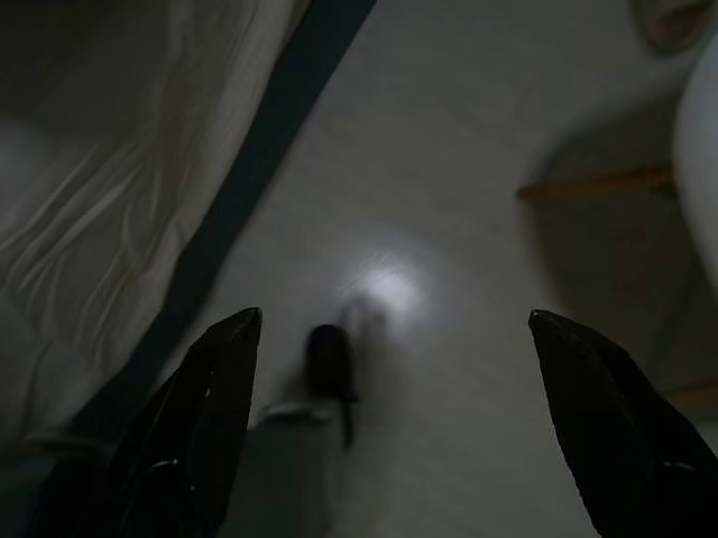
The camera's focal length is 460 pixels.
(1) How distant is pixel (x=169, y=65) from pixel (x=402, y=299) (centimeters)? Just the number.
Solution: 44.6
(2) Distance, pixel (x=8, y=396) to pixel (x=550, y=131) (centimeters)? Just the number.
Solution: 85.7
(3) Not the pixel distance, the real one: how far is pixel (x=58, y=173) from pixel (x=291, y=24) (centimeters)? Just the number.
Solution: 28.0
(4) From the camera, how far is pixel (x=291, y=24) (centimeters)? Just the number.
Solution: 46.9
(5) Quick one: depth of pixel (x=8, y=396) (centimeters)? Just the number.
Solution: 37.7
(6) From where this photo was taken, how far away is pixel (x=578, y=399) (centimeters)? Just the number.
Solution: 8.8
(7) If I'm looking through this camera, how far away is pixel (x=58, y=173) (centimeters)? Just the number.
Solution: 31.8
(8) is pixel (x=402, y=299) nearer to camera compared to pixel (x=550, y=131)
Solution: yes
